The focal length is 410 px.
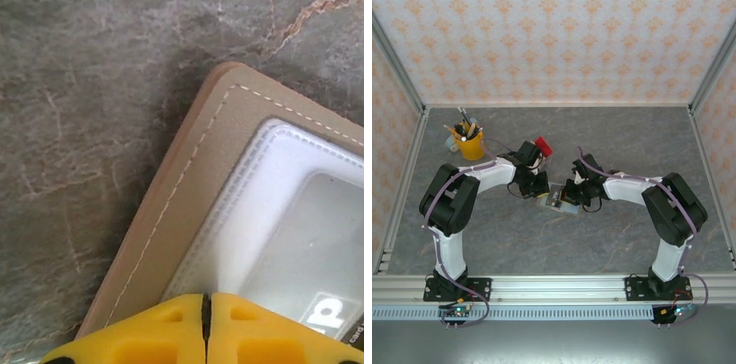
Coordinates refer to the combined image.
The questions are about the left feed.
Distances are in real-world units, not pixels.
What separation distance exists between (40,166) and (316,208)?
5.7 centimetres

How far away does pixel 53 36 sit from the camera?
64 millimetres

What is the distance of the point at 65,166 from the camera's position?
0.241 ft

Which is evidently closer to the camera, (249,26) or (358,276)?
(249,26)

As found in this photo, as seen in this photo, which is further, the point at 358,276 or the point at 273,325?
the point at 358,276

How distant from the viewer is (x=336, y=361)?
6.3 cm

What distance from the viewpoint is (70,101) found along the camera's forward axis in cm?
6.9

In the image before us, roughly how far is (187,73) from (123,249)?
0.04 metres

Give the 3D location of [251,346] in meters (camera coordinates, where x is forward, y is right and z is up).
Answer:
(0.072, 0.012, -0.028)

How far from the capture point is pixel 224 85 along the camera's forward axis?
7.2 centimetres

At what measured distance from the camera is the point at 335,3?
0.272 ft

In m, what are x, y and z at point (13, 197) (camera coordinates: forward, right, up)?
(0.072, -0.029, -0.003)

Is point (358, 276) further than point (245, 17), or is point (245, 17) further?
point (358, 276)

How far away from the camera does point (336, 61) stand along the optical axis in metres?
0.09

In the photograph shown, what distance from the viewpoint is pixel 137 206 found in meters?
0.08

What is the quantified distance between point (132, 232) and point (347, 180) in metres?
0.05

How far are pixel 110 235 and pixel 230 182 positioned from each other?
0.03 metres
